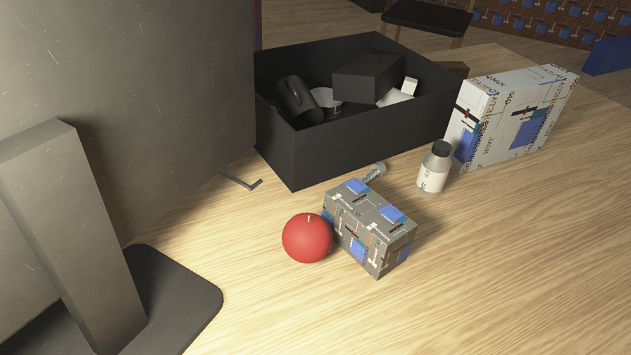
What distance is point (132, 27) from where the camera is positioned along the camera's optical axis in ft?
1.070

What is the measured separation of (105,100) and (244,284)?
292 millimetres

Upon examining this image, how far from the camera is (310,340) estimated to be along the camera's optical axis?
468mm

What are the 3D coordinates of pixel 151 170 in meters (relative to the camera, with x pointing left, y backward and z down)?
(0.170, -0.406, -0.008)

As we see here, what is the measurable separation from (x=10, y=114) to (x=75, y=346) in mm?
287

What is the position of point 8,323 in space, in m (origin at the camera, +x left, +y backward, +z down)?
(0.256, -0.328, 0.122)

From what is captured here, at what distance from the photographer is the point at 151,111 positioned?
1.239ft

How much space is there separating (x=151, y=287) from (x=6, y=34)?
1.105 feet

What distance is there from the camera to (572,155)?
814mm

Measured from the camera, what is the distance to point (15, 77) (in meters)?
0.264

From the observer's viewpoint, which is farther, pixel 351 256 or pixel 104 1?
pixel 351 256

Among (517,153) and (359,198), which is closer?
(359,198)

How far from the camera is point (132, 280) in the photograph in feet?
1.326

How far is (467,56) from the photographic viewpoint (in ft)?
3.887

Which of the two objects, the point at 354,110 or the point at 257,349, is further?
the point at 354,110

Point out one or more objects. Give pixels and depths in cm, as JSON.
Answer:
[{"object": "cube", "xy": [409, 85], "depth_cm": 81.5}, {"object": "mug", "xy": [296, 103], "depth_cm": 74.7}, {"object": "box", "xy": [367, 78], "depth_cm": 73.3}, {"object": "bottle", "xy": [434, 170], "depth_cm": 64.0}]

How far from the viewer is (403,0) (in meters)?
2.323

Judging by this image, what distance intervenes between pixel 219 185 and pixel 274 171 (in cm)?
10.0
